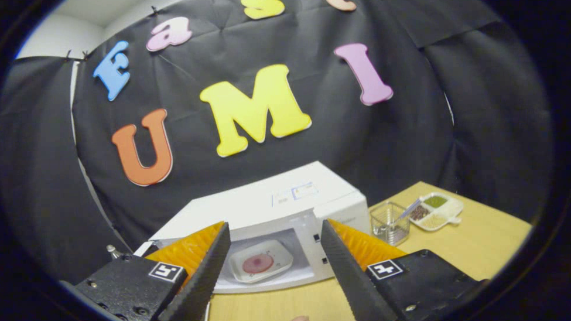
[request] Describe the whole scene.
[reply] A gripper with two orange-and-black fingers faces an open white appliance on a light wooden table, with a shallow tray holding a round pinkish item inside it. To the right are a clear container and a pale divided tray with green and dark contents. Behind the table hangs a black cloth decorated with large colourful letters.
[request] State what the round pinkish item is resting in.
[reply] The round pinkish item is resting in a pale, shallow tray.
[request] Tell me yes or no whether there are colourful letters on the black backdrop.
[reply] Yes, there are.
[request] Estimate how far from the lens the spot at column 381, row 102 is. (Unit: millimetres) No need to be exact.
[reply] 664
[request] How far into the scene is the spot at column 192, row 255, counting from the camera (millimetres)? No need to be exact.
[reply] 88
[request] What distance is the microwave located at column 266, row 207 from the camera at (millimetres)? No need to be exact.
[reply] 366
